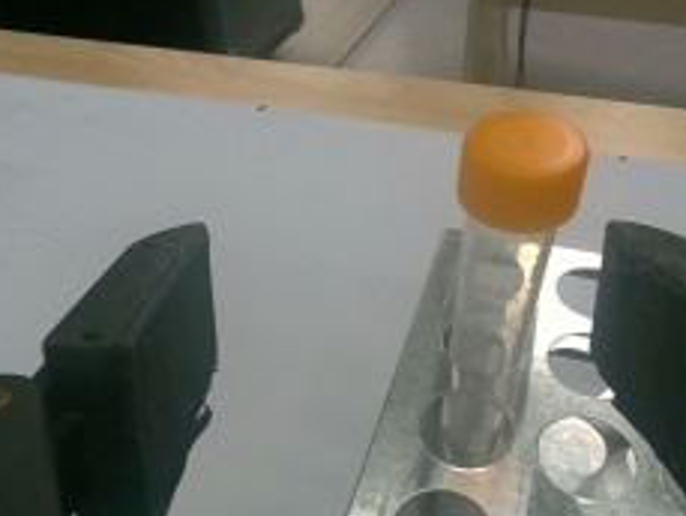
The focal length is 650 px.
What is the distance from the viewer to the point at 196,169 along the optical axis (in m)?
0.339

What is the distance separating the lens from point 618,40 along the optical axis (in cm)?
205.8

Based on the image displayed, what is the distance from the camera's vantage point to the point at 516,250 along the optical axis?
112mm

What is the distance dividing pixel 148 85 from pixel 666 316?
434 mm

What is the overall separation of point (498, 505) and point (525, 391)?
0.087ft

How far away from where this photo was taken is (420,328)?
5.93 inches

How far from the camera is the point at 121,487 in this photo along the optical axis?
2.83 inches

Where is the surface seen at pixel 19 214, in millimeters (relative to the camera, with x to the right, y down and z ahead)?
(-155, -21, 316)

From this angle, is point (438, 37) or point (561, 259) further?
point (438, 37)

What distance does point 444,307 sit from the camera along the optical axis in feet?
0.512

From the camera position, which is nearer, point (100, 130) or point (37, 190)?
point (37, 190)

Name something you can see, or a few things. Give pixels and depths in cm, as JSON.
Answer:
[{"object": "metal rack", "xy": [621, 514], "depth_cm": 11.2}]

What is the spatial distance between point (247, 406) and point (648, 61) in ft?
6.766

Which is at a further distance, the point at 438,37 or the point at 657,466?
the point at 438,37

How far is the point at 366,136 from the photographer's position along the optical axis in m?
0.355

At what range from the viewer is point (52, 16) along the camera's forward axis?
4.418 feet

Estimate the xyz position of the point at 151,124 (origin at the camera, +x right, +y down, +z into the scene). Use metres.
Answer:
(-0.109, -0.076, 0.376)

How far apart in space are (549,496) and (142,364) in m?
0.081
